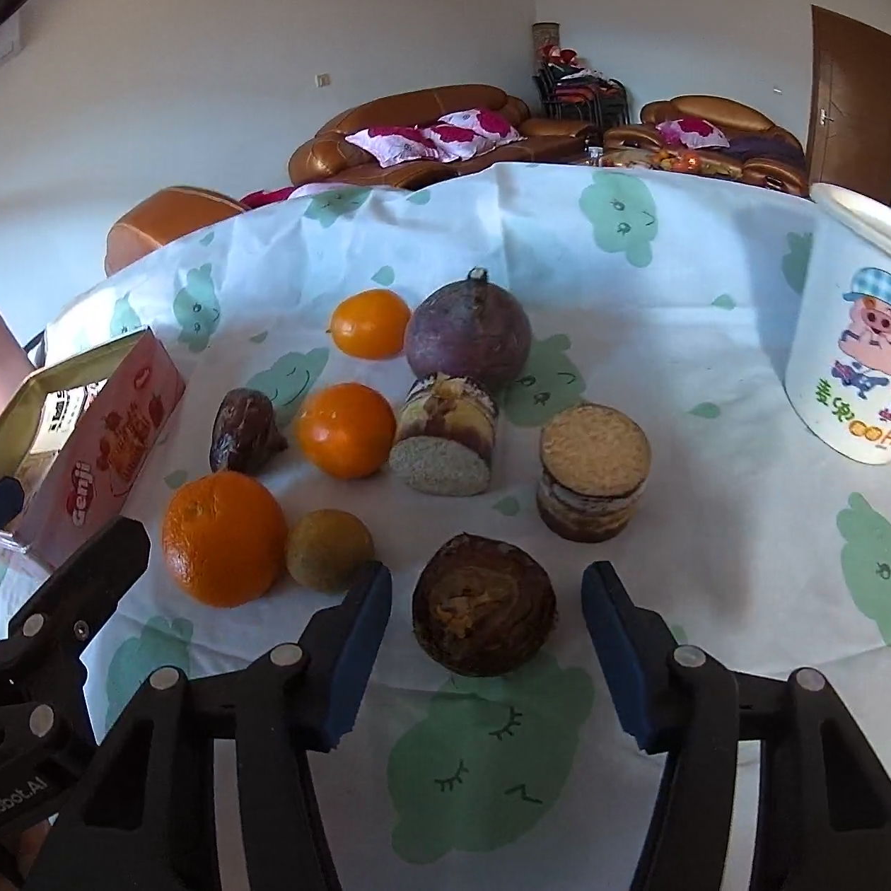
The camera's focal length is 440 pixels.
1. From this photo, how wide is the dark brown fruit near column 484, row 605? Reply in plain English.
Maybe 3.7 cm.
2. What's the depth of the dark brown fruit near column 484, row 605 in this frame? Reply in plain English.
It's about 10.1 cm away.
